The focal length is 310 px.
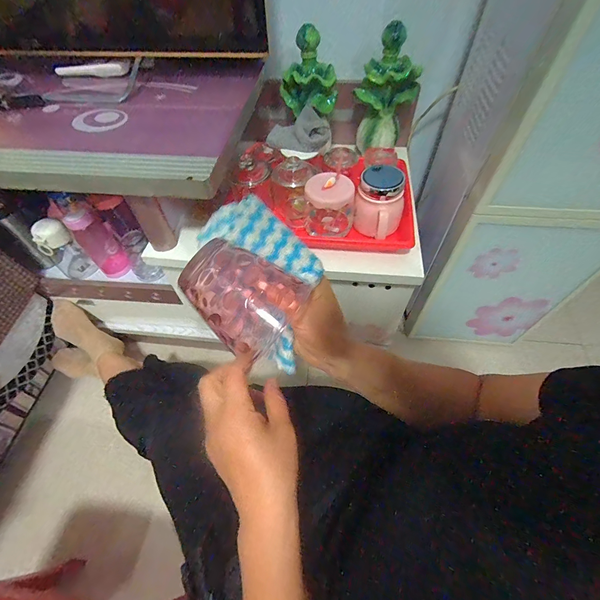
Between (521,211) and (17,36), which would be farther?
(17,36)

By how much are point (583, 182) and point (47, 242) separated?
102.3 cm

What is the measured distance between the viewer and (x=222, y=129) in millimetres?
685

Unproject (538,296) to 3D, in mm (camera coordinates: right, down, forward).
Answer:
(551, -8, 709)

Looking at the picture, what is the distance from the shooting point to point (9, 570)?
67.7 centimetres

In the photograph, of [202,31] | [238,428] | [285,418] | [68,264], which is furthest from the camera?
[68,264]

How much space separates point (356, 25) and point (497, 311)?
725 millimetres

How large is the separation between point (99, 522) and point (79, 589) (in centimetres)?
12.0

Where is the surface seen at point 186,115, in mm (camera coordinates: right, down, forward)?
(-249, -404, 673)

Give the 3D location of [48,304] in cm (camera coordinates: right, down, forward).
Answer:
(-65.8, 1.3, 80.6)

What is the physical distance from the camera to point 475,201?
0.709 meters

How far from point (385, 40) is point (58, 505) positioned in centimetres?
130.2

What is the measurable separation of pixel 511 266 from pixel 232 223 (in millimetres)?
637

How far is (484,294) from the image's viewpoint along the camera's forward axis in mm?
745

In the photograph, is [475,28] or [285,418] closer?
[285,418]

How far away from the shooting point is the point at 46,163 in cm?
46.9

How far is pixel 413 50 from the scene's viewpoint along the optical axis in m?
0.686

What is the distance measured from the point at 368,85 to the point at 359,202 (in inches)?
10.90

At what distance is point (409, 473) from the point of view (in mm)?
323

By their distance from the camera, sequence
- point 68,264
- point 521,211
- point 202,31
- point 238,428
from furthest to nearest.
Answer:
point 68,264 > point 202,31 > point 521,211 > point 238,428

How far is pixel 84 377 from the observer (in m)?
0.861

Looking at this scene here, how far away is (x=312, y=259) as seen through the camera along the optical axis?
26.9 cm

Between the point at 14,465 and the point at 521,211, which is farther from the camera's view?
the point at 14,465
